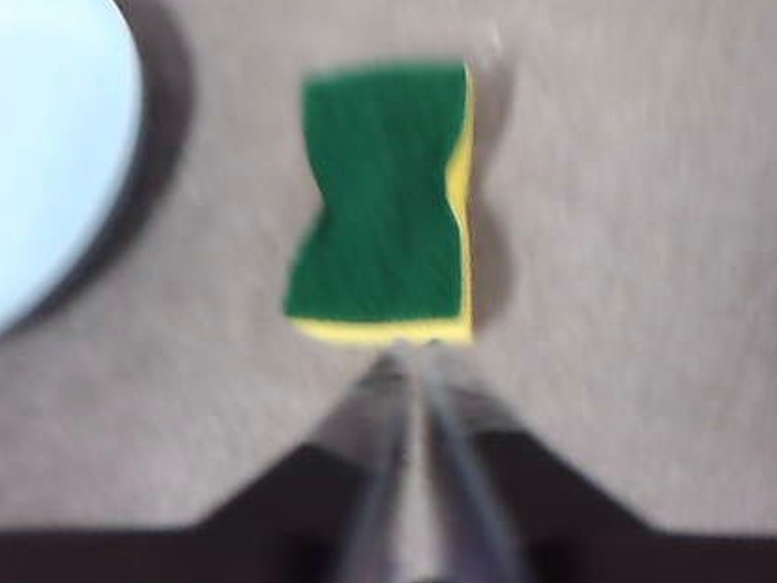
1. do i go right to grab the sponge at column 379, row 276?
No.
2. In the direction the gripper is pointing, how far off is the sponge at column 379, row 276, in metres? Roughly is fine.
0.15
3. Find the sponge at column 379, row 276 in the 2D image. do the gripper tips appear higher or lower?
Lower.
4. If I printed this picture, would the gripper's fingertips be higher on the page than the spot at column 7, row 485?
Yes.
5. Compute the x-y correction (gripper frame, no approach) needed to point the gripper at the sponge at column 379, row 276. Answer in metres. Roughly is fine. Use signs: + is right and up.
(-0.01, -0.06)
